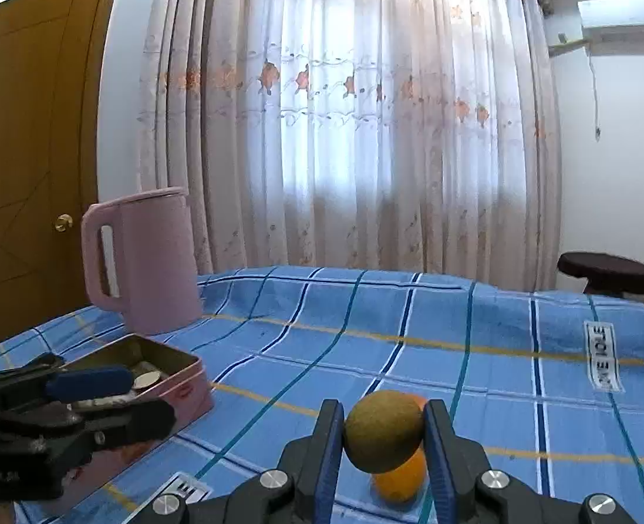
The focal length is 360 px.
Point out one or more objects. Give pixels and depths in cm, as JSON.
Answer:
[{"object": "blue checked counter", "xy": [552, 477], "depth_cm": 16.7}, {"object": "kiwi", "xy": [383, 431], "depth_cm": 9.7}, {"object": "orange", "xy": [403, 478], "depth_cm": 17.7}]

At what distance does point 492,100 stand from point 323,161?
1105 millimetres

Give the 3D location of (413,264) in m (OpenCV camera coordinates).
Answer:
(0.388, 0.005, 1.504)

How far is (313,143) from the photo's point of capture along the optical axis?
1.31 meters

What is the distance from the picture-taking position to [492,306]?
1.232 feet

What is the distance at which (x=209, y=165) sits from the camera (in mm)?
1124

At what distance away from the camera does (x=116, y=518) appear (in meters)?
0.17

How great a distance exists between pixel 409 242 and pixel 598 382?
4.066 feet

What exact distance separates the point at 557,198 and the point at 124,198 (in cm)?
242.4

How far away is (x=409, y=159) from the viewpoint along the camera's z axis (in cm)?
146.3

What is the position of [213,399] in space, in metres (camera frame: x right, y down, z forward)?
(-0.107, 0.126, 0.316)

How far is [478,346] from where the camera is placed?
0.36 meters

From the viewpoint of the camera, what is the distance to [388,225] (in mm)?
1508

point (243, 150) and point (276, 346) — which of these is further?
point (243, 150)

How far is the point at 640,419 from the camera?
19.4 centimetres

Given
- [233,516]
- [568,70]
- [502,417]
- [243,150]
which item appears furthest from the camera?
[568,70]

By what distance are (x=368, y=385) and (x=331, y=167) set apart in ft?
3.76

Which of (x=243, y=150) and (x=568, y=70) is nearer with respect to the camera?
(x=243, y=150)
